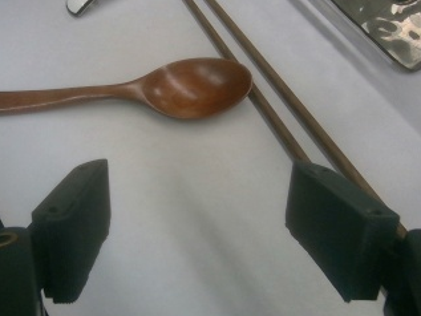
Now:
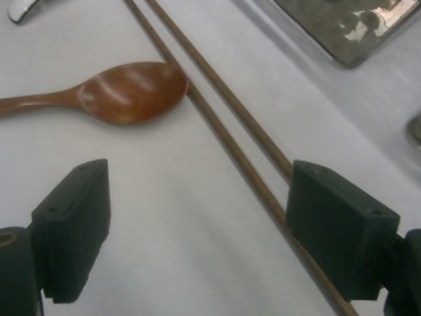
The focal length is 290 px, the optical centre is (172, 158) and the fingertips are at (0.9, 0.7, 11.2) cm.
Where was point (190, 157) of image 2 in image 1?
[249, 155]
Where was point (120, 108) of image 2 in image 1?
[180, 102]
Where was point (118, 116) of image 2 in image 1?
[179, 110]
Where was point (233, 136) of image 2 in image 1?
[293, 135]
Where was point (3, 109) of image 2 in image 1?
[62, 99]
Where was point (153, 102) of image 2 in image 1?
[215, 98]
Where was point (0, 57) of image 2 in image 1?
[58, 48]
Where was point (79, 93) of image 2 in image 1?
[139, 86]
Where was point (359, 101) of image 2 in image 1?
[420, 106]
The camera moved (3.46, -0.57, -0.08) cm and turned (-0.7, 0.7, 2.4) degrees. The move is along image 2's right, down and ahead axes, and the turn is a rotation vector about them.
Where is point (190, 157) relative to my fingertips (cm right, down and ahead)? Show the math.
Match in image 1: (249, 155)
Lens distortion: small
Without the rotation = (249, 155) rotated by (0.7, -0.7, -2.4) degrees = (245, 148)
Shift in x = 245 - 190 = 55 px
Pixels from centre = 245 - 172 = 73 px
Depth = (focal length * move right - pixels from centre * move ahead) / shift = (290 * 3.46 - 73 * (-0.08)) / 55 = (1003.4 - (-5.84)) / 55 = 1009.24 / 55 = 18.3 cm
Right of the camera = (x - centre x) * depth / focal length = (190 - 172) * 18.3 / 290 = 1.1 cm
Down from the camera = (y - centre y) * depth / focal length = (157 - 158) * 18.3 / 290 = -0.1 cm
Offset = (right, down, depth) - fingertips = (1.1, -0.1, 18.3) - (0.9, 0.7, 11.2) = (0.2, -0.8, 7.1) cm
Is that point where the fingertips would close? no
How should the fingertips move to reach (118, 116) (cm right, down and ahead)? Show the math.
Match in image 1: (179, 110)
Lens distortion: small
Without the rotation = (179, 110) rotated by (0.7, -0.7, -2.4) degrees = (173, 106)
Shift in x = 173 - 118 = 55 px
Pixels from centre = 173 - 172 = 1 px
Depth = (focal length * move right - pixels from centre * move ahead) / shift = (290 * 3.46 - 1 * (-0.08)) / 55 = (1003.4 - (-0.08)) / 55 = 1003.48 / 55 = 18.2 cm
Right of the camera = (x - centre x) * depth / focal length = (118 - 172) * 18.2 / 290 = -3.4 cm
Down from the camera = (y - centre y) * depth / focal length = (116 - 158) * 18.2 / 290 = -2.6 cm
Offset = (right, down, depth) - fingertips = (-3.4, -2.6, 18.2) - (0.9, 0.7, 11.2) = (-4.3, -3.3, 7.0) cm
Is that point where the fingertips would close? no
